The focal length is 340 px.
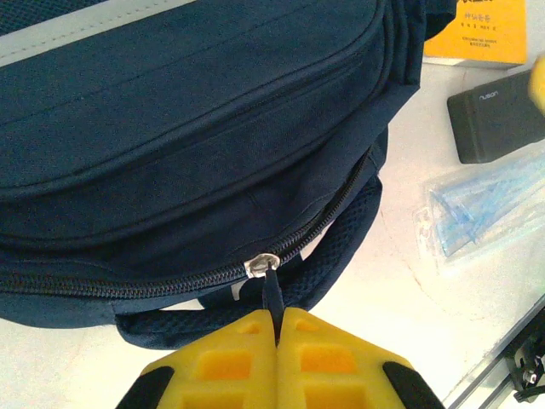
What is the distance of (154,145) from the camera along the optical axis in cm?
14.8

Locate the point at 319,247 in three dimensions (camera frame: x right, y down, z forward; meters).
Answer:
(0.024, 0.022, 0.171)

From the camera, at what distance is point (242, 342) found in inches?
2.88

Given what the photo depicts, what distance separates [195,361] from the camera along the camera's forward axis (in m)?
0.07

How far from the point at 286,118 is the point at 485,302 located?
30.9 centimetres

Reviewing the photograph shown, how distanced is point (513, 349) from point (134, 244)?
15.88 inches

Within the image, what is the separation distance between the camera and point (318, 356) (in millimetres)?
72

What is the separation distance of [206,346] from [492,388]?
0.40 metres

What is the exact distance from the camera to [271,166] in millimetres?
171

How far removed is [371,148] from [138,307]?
5.26 inches

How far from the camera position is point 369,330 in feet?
0.91

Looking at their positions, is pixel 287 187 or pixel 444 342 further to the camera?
pixel 444 342

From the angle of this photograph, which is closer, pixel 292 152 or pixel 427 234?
pixel 292 152

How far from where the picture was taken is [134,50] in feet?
0.48

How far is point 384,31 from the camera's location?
0.622 feet

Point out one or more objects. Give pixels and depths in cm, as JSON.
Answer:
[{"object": "slider", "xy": [258, 266], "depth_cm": 13.1}, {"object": "student bag", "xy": [187, 128], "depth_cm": 15.3}]

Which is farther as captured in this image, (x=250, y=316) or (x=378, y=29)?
(x=378, y=29)

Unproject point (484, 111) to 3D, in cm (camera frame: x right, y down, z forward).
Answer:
(19.3, -8.5, 30.3)
